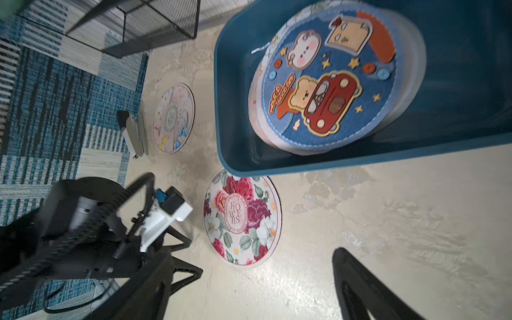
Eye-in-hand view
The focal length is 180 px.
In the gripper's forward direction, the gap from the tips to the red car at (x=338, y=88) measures 181 mm.
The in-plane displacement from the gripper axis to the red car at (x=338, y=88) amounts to 108 mm right and 61 mm up.
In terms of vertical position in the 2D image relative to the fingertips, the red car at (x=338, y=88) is further up.
